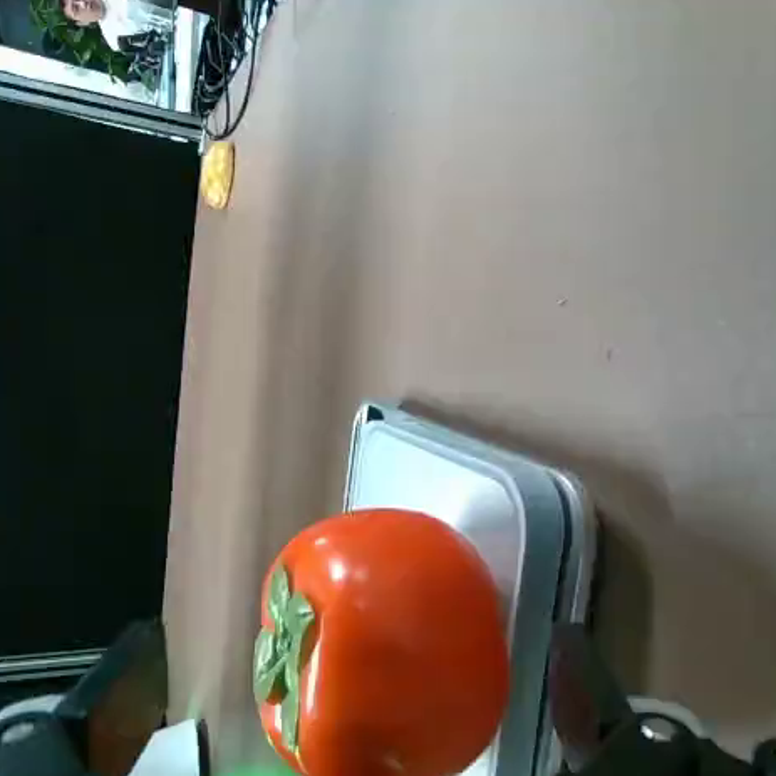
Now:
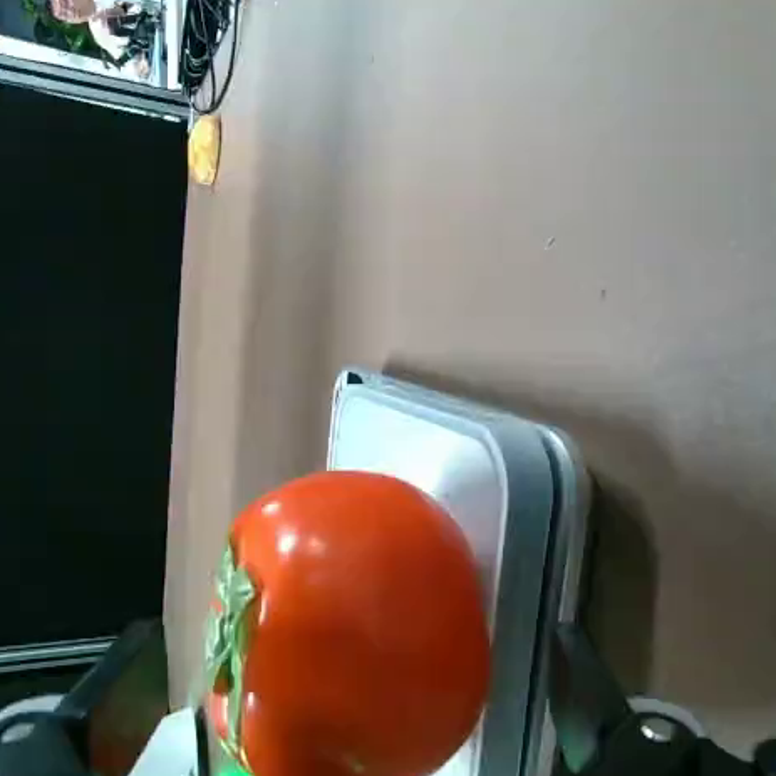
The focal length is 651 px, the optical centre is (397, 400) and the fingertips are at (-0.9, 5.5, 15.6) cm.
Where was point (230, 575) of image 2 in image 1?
[285, 599]
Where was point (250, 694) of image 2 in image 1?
[305, 703]
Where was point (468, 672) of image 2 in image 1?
[490, 685]
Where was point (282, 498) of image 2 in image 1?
[330, 533]
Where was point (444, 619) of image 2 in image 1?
[472, 639]
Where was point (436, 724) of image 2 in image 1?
[463, 730]
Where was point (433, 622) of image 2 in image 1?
[462, 642]
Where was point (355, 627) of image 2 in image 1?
[395, 645]
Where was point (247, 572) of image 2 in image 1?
[305, 597]
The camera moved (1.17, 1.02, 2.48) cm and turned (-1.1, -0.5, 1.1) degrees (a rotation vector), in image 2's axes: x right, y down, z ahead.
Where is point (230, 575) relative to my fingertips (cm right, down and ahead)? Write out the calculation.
Match in image 1: (285, 599)
Lens distortion: small
Corrected for the turn = (285, 599) rotated by (1.1, 0.5, -1.1) degrees = (295, 587)
Disparity in x = 295 - 230 = 65 px
Pixels from centre = 295 - 397 = -102 px
Depth = (focal length * move right - pixels from centre * move ahead) / disparity = (651 * 1.17 - (-102) * 2.48) / 65 = (761.67 - (-252.96)) / 65 = 1014.63 / 65 = 15.6 cm
Right of the camera = (x - centre x) * depth / focal length = (230 - 397) * 15.6 / 651 = -4.0 cm
Down from the camera = (y - centre y) * depth / focal length = (575 - 400) * 15.6 / 651 = 4.2 cm
From the fingertips = (right, down, depth) - fingertips = (-4.0, 4.2, 15.6) - (-0.9, 5.5, 15.6) = (-3.1, -1.3, 0.0) cm
Between the fingers? maybe
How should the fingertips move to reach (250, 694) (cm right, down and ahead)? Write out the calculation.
Match in image 1: (305, 703)
Lens distortion: small
Corrected for the turn = (305, 703) rotated by (1.1, 0.5, -1.1) degrees = (317, 689)
Disparity in x = 317 - 250 = 67 px
Pixels from centre = 317 - 397 = -80 px
Depth = (focal length * move right - pixels from centre * move ahead) / disparity = (651 * 1.17 - (-80) * 2.48) / 67 = (761.67 - (-198.4)) / 67 = 960.07 / 67 = 14.3 cm
Right of the camera = (x - centre x) * depth / focal length = (250 - 397) * 14.3 / 651 = -3.2 cm
Down from the camera = (y - centre y) * depth / focal length = (694 - 400) * 14.3 / 651 = 6.5 cm
From the fingertips = (right, down, depth) - fingertips = (-3.2, 6.5, 14.3) - (-0.9, 5.5, 15.6) = (-2.3, 1.0, -1.3) cm
Between the fingers? maybe
